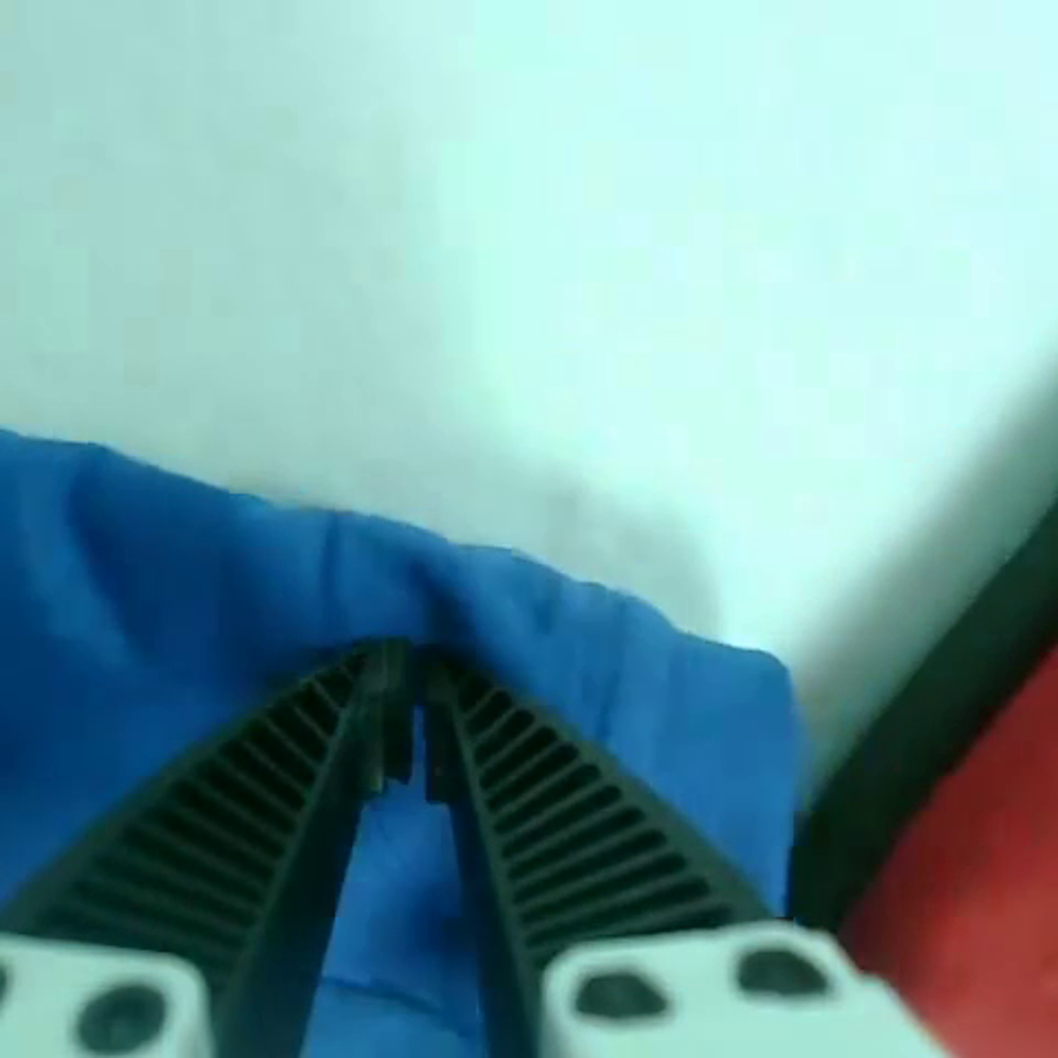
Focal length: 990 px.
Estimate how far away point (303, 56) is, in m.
0.126
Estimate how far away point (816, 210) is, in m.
0.132
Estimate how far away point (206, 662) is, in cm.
13.2
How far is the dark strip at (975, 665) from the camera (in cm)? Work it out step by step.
Physical size ≈ 1.3 cm
Opposite edges: (942, 639), (1012, 693)
Size in the image = √((1012 − 942)² + (693 − 639)²) = 88 px
Distance = focal length × physical size ÷ size in the image = 990 × 1.3 ÷ 88 = 14.6 cm
